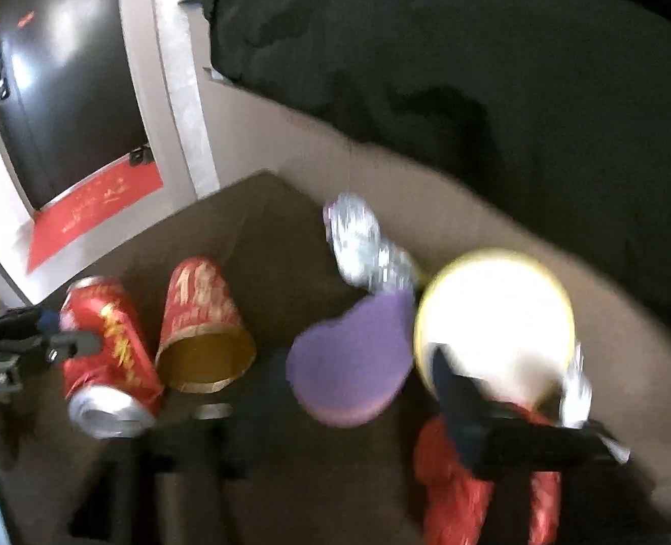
As seen in the photo, which lies farther from the camera: the spot at pixel (481, 216) or the spot at pixel (439, 218)?
spot at pixel (439, 218)
Okay, the spot at pixel (513, 257) versus the spot at pixel (400, 337): which one's closer to the camera?
spot at pixel (513, 257)
ok so the spot at pixel (422, 207) and the spot at pixel (336, 513), which one is further away from the camera in this shot
spot at pixel (422, 207)
Work out how far the spot at pixel (465, 142) is from the camera's viewpoint. Measure in inches.
6.2
